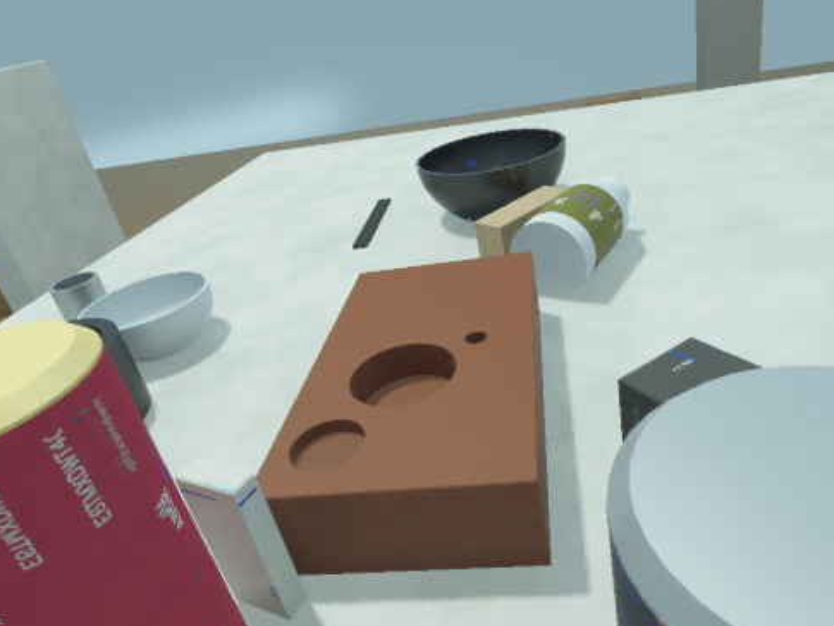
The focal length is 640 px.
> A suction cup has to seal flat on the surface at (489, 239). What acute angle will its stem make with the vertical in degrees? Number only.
90
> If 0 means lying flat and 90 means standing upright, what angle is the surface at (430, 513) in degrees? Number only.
90
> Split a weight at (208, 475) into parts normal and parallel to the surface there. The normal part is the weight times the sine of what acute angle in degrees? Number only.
88
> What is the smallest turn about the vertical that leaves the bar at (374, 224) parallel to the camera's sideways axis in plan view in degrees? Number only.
82
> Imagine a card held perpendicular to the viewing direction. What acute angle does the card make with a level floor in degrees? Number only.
63
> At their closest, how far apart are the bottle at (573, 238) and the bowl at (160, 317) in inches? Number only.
8.1
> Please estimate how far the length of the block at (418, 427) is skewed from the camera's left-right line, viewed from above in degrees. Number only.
82
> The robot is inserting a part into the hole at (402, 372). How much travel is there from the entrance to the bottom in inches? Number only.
0.7
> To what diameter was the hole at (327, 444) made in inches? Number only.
1.2
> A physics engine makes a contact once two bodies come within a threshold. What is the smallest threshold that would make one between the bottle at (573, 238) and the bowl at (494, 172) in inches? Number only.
1.7
